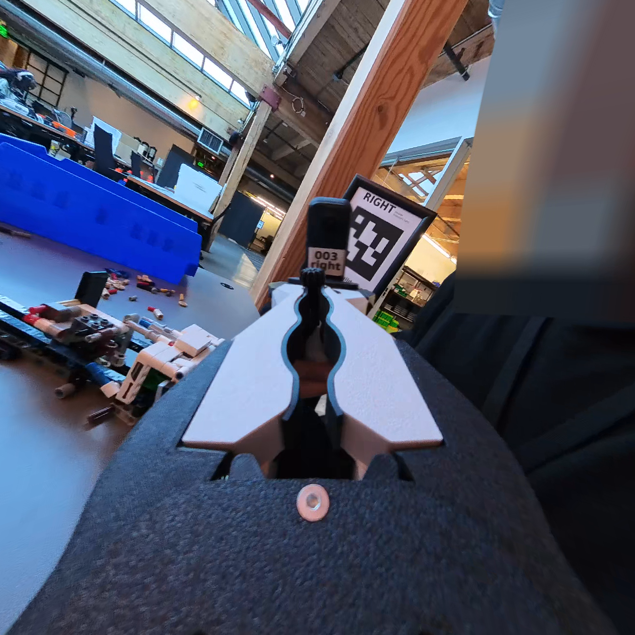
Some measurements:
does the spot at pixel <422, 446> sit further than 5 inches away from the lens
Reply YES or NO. NO
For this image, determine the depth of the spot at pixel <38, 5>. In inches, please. 168.1
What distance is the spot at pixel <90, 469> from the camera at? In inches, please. 5.9
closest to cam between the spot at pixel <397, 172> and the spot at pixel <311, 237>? spot at pixel <311, 237>
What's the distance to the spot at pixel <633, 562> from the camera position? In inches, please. 5.8
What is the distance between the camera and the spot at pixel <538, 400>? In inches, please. 8.7
